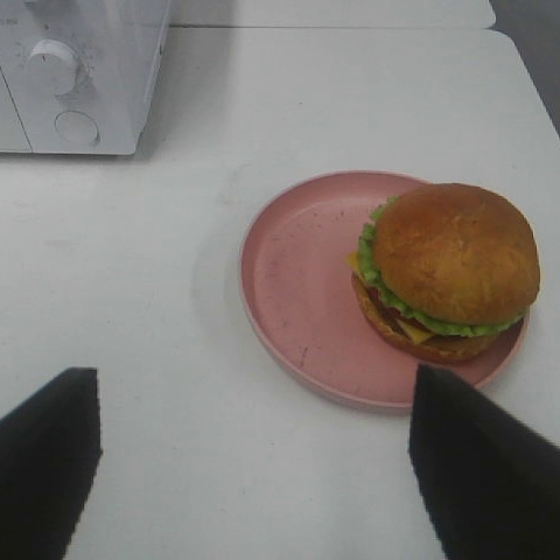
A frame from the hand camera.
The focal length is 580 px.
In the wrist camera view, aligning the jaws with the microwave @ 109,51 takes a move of one hundred three millimetres left and fifty-nine millimetres up.
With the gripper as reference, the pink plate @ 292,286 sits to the right.
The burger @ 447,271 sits two hundred fifty-three millimetres from the gripper's fingertips.
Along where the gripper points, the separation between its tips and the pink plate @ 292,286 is three hundred six millimetres.
